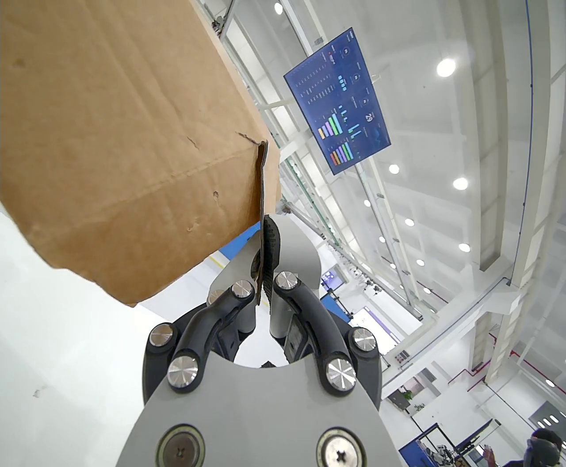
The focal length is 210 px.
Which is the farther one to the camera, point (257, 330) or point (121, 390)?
point (257, 330)

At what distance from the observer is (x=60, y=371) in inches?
11.29

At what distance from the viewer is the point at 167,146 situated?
3.86 inches

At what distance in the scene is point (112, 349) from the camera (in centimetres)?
37.2

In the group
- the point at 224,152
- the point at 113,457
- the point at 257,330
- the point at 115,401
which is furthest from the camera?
the point at 257,330

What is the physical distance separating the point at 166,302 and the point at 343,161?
3088mm

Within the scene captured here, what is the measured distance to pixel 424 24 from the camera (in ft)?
6.83

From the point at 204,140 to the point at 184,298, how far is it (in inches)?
78.38

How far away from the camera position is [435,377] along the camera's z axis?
549.5 cm

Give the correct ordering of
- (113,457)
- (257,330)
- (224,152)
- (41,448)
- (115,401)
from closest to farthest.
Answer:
(224,152)
(41,448)
(113,457)
(115,401)
(257,330)

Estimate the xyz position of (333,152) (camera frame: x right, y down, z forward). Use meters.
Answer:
(1.035, -1.269, 3.254)

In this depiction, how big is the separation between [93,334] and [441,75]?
3.79 m

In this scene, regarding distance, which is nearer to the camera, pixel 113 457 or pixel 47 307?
pixel 113 457

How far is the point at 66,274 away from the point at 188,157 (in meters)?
0.46

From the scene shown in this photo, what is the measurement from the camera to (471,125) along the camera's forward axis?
8.052 feet

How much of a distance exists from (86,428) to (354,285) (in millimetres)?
7365

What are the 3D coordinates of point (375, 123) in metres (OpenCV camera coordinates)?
(1.530, -1.557, 2.857)

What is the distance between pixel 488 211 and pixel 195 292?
4.60 metres

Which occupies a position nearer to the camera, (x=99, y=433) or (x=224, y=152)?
(x=224, y=152)

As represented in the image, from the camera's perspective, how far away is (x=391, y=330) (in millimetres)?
6168

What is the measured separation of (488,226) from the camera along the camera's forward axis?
3.38m

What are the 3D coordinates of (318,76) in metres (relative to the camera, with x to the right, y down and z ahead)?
(0.685, -2.044, 2.644)

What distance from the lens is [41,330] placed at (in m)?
0.30
